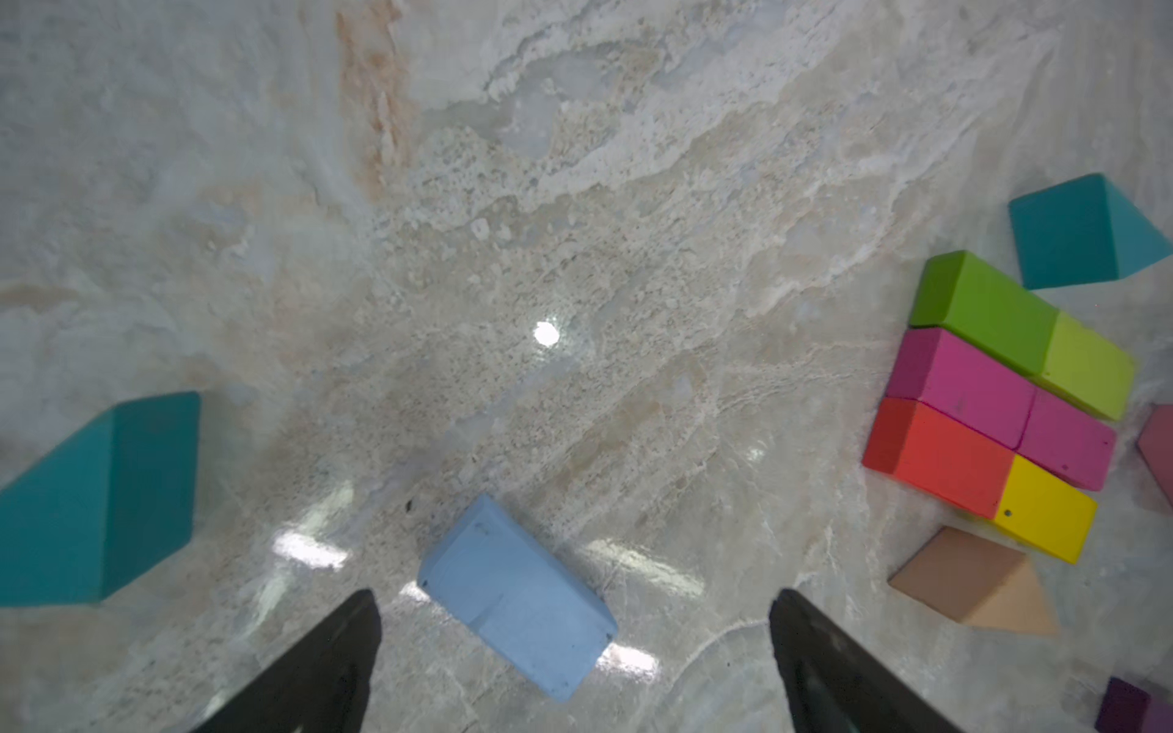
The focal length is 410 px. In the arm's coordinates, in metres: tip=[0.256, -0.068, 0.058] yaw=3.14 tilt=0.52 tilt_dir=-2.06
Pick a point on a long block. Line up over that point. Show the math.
Long block: at (922, 446)
Where the gripper would land: (542, 527)
Error right in the picture ≈ 0.149 m
Error up in the picture ≈ 0.022 m
Picture right, in the arm's axes = (cos(yaw), sin(yaw)) = (cos(3.14), sin(3.14)) = (-1.000, 0.002)
Picture up, in the arm's axes = (-sin(yaw), cos(yaw)) = (-0.002, -1.000)
Move = error right × picture right + error up × picture up = 0.149 × (-1.000, 0.002) + 0.022 × (-0.002, -1.000) = (-0.149, -0.022) m
Goal = tip + move = (0.256, -0.068) + (-0.149, -0.022) = (0.107, -0.090) m
Distance to move = √((-0.149)² + (-0.022)²) = 0.151 m
Lined up already (within 0.02 m)? 0.151 ≥ 0.02, so no
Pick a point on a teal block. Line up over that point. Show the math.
Teal block: at (95, 512)
Where the gripper would land: (542, 527)
Error right in the picture ≈ -0.102 m
Error up in the picture ≈ 0.023 m
Picture right, in the arm's axes = (cos(yaw), sin(yaw)) = (cos(3.14), sin(3.14)) = (-1.000, 0.002)
Picture up, in the arm's axes = (-sin(yaw), cos(yaw)) = (-0.002, -1.000)
Move = error right × picture right + error up × picture up = -0.102 × (-1.000, 0.002) + 0.023 × (-0.002, -1.000) = (0.102, -0.023) m
Goal = tip + move = (0.256, -0.068) + (0.102, -0.023) = (0.358, -0.091) m
Distance to move = √(0.102² + (-0.023)²) = 0.105 m
Lined up already (within 0.02 m)? 0.105 ≥ 0.02, so no
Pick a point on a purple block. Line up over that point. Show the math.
Purple block: at (942, 375)
Where the gripper would land: (542, 527)
Error right in the picture ≈ 0.158 m
Error up in the picture ≈ 0.048 m
Picture right, in the arm's axes = (cos(yaw), sin(yaw)) = (cos(3.14), sin(3.14)) = (-1.000, 0.002)
Picture up, in the arm's axes = (-sin(yaw), cos(yaw)) = (-0.002, -1.000)
Move = error right × picture right + error up × picture up = 0.158 × (-1.000, 0.002) + 0.048 × (-0.002, -1.000) = (-0.158, -0.048) m
Goal = tip + move = (0.256, -0.068) + (-0.158, -0.048) = (0.098, -0.116) m
Distance to move = √((-0.158)² + (-0.048)²) = 0.165 m
Lined up already (within 0.02 m)? 0.165 ≥ 0.02, so no
